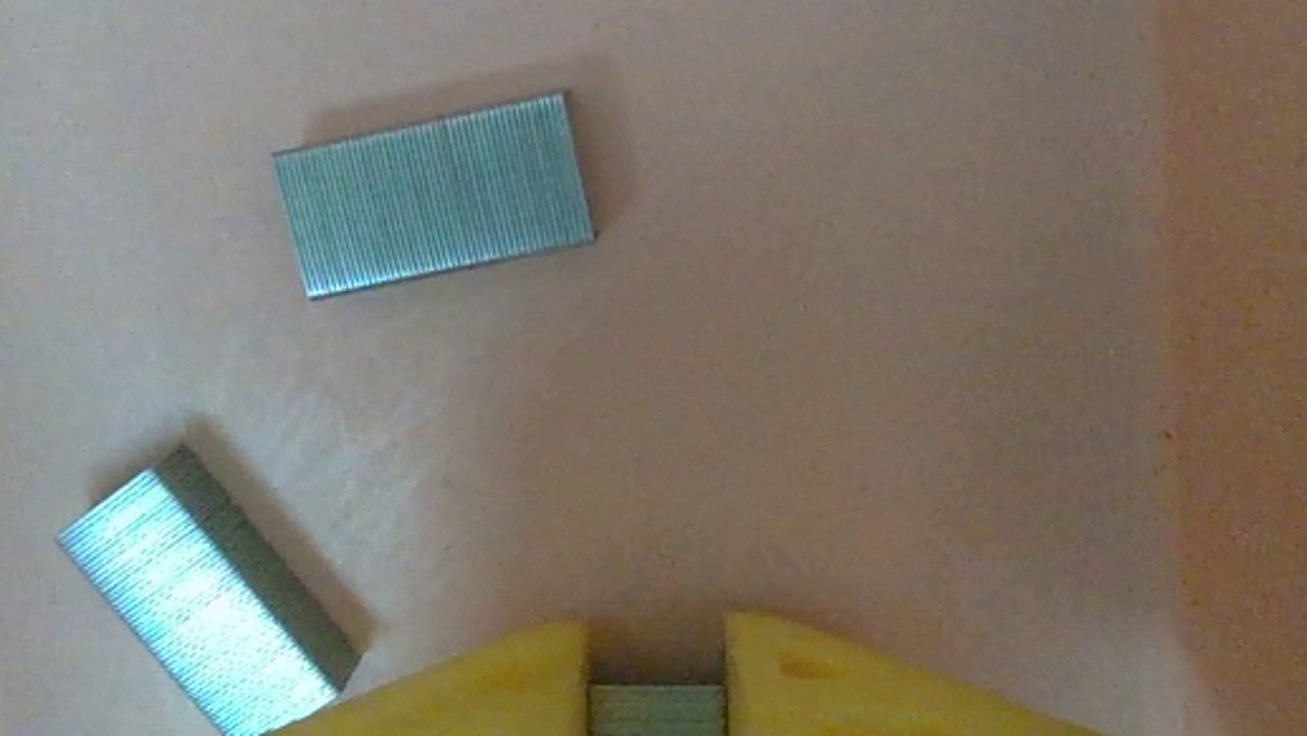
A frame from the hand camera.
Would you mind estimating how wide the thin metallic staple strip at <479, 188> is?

12 millimeters

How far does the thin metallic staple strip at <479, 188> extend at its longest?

25 millimeters

